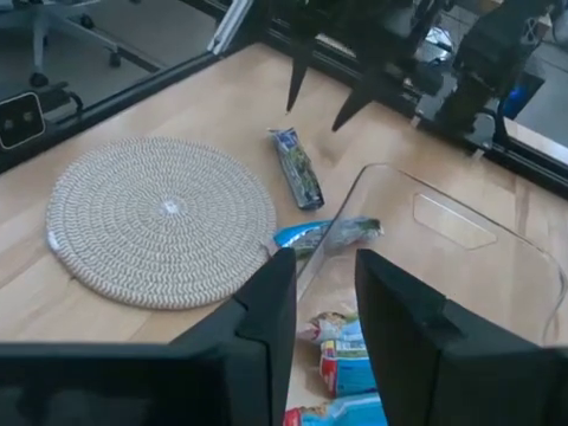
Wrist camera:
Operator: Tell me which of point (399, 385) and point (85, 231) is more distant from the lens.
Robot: Point (85, 231)
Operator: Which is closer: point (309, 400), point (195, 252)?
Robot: Point (309, 400)
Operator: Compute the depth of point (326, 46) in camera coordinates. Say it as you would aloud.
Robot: Sixty-six centimetres
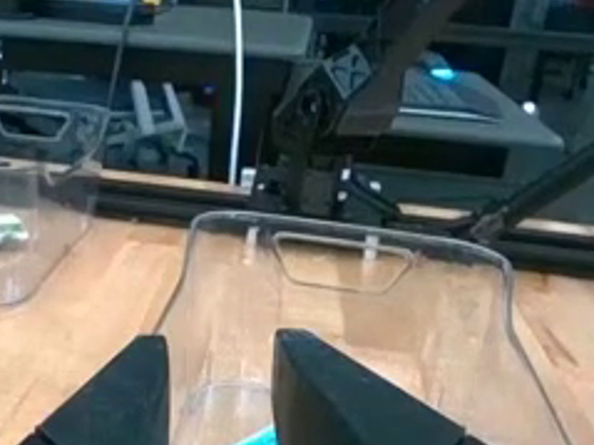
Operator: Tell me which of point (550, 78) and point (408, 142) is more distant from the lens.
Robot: Point (550, 78)
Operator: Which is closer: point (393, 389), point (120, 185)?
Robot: Point (393, 389)
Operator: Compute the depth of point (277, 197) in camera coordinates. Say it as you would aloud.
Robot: Seventy-nine centimetres
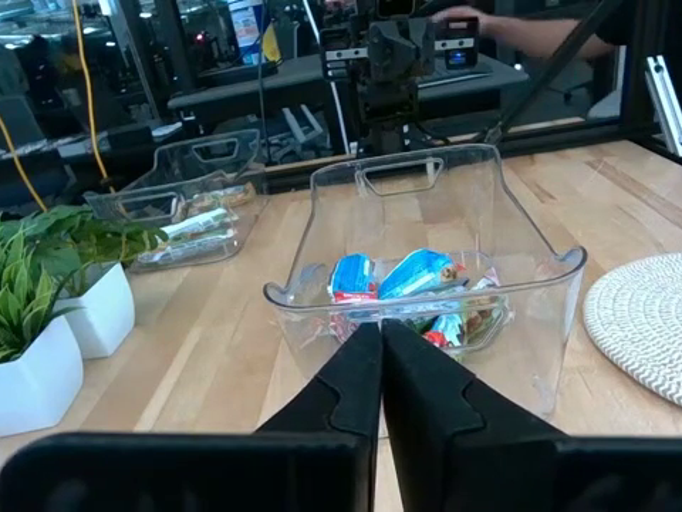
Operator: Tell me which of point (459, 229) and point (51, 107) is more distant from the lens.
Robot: Point (51, 107)
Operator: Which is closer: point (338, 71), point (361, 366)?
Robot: Point (361, 366)
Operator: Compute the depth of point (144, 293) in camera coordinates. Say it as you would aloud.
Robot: Fifty-two centimetres
